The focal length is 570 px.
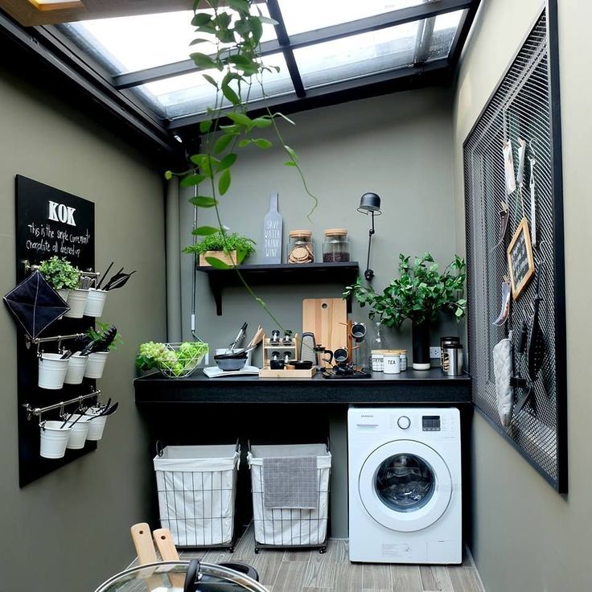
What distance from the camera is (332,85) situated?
11.2 ft

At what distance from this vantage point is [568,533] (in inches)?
62.5

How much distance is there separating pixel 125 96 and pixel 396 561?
9.23 ft

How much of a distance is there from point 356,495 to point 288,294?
1289 mm

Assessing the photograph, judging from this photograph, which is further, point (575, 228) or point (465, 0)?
point (465, 0)

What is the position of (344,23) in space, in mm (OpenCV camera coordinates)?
(231, -1291, 2699)

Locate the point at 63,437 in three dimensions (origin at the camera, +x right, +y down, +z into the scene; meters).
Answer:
(-0.90, 0.55, 2.20)

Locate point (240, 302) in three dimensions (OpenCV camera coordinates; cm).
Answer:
(-36, 4, 371)

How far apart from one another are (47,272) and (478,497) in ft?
7.65

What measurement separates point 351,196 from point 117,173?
142 cm

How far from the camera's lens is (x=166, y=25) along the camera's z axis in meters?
2.37

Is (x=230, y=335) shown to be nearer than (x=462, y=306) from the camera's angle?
No

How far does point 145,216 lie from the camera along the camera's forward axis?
343 centimetres

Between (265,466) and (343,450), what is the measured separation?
0.55 m

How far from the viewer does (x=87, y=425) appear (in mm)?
2357

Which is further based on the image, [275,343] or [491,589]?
[275,343]

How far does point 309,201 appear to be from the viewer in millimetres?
3641

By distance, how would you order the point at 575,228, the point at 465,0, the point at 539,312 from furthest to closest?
the point at 465,0 → the point at 539,312 → the point at 575,228

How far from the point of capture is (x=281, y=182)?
3.69 meters

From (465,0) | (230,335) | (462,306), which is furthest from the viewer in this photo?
(230,335)

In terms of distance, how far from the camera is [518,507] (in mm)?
2127

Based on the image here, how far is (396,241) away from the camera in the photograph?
3.58 metres

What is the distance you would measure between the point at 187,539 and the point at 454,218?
8.14 ft
